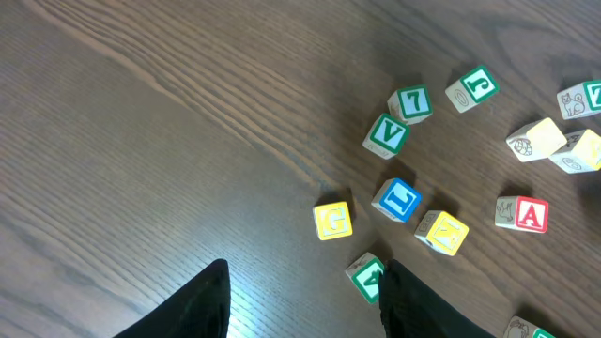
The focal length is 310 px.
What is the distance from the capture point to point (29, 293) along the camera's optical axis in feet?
0.948

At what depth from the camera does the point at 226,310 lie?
0.091 m

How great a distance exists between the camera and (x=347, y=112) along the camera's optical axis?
317mm

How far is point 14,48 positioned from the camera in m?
0.317

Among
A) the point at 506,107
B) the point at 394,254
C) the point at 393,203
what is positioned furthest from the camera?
the point at 506,107

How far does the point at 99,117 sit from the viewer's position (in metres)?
0.310

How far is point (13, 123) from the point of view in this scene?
0.307m

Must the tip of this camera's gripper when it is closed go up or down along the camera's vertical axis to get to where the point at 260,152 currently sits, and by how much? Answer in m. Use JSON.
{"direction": "up", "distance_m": 0.051}

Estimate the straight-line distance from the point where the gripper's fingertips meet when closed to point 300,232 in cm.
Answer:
20.7

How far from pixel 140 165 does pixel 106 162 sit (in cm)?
3.4

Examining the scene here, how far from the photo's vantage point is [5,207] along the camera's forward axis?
0.976 feet

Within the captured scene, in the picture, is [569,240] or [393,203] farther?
[569,240]

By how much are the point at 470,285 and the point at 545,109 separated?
0.203 m

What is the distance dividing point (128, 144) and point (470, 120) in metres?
0.353

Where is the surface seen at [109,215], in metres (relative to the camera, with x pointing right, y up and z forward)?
(-0.191, -0.045, 0.298)

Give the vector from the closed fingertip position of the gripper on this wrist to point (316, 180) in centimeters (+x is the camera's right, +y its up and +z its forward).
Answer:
(1.5, 2.2, 21.2)

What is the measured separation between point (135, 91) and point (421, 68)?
301 millimetres

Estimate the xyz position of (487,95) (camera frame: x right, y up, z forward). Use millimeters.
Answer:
(177, 71, 291)

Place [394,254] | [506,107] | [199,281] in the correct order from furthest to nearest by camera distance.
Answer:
[506,107], [394,254], [199,281]

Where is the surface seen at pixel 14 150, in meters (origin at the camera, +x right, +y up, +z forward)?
(-0.290, 0.019, 0.304)

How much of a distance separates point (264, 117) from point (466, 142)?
21.1 cm

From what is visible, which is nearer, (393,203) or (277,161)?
(393,203)

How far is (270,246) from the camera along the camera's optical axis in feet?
0.979

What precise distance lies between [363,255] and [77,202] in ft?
0.941

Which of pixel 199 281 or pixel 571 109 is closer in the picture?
pixel 199 281

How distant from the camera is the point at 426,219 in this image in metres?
0.296

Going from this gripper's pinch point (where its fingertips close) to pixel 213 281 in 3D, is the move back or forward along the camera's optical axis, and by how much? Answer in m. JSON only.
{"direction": "back", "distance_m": 0.017}
